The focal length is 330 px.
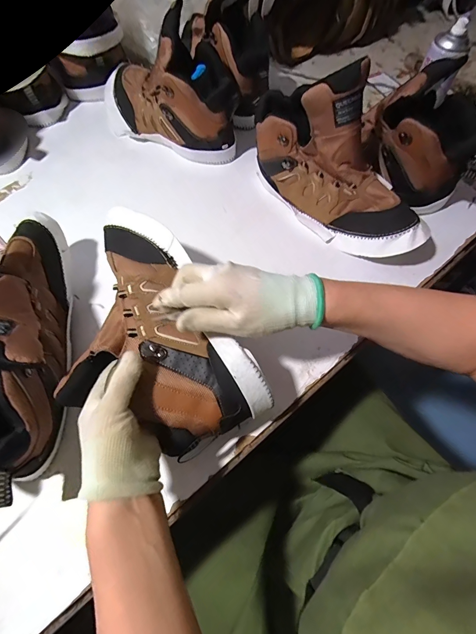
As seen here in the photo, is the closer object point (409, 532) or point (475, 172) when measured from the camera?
point (409, 532)

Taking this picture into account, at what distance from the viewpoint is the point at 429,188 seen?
47.5cm

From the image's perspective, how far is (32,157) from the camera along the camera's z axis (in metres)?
0.60

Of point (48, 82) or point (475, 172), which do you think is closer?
point (475, 172)

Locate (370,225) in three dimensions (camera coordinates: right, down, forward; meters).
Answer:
(0.181, -0.126, 0.461)

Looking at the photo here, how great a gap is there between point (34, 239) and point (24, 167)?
0.26m

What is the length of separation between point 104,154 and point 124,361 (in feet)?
1.61

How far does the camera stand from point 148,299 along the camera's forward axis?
1.141 ft

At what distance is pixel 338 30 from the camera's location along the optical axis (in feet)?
2.68

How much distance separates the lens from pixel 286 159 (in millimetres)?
473

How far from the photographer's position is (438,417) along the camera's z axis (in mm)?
1045

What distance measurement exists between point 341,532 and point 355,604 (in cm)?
15.9

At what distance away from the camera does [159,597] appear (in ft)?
0.76

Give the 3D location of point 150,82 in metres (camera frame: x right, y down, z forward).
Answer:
(-0.151, -0.404, 0.574)

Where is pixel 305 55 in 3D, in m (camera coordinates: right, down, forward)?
(0.165, -0.648, 0.832)

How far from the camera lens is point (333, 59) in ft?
2.80

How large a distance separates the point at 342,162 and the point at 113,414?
1.327 feet

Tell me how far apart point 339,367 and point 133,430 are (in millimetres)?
266

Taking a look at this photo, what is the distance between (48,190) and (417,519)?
68.8cm

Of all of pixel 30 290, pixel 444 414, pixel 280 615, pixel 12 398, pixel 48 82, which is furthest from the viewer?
pixel 444 414

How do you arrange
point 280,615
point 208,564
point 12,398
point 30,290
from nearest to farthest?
point 12,398, point 30,290, point 280,615, point 208,564

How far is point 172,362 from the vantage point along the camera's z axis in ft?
1.03

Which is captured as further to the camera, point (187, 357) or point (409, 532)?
point (187, 357)
